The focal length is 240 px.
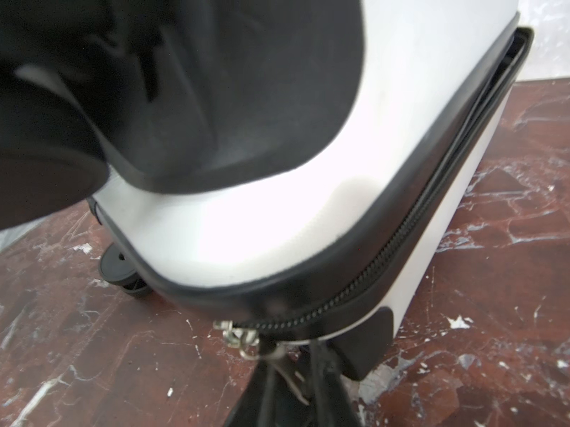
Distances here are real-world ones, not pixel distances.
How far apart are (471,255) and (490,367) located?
82 mm

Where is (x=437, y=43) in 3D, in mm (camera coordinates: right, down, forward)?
(57, -59, 89)

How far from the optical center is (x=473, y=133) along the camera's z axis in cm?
12.9

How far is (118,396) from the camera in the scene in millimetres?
206

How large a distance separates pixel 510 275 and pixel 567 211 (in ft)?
0.283

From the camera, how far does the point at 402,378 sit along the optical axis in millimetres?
157

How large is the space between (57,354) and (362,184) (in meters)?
0.351

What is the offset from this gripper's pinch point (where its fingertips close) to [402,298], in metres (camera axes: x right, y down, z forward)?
(0.064, -0.007, 0.038)

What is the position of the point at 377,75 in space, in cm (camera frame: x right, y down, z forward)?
(2.5, -3.5, 6.6)

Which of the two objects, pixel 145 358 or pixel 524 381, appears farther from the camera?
pixel 145 358

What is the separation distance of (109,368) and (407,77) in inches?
12.03

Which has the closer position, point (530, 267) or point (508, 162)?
point (530, 267)

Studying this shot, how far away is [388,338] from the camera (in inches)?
5.10

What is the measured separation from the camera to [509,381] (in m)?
0.141

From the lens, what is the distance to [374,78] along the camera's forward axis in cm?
6.5

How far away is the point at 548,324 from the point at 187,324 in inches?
11.06

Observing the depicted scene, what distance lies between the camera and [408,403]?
14.8 cm

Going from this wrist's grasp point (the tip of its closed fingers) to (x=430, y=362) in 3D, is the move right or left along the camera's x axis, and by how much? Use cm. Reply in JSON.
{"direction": "right", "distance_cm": 9.6}

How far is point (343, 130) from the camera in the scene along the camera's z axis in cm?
6.5

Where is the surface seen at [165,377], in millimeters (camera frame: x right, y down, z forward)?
(-100, 129, 205)

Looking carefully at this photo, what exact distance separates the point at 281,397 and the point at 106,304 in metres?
0.285

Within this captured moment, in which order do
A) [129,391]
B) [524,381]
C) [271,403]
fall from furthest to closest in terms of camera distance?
1. [129,391]
2. [524,381]
3. [271,403]

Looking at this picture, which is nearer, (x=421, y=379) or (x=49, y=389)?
(x=421, y=379)

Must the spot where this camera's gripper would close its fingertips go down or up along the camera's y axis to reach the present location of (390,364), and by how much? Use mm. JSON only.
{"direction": "down", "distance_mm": 47}

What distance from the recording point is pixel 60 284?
0.340 metres

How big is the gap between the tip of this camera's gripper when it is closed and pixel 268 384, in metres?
0.026

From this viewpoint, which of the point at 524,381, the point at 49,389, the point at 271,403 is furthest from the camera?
the point at 49,389
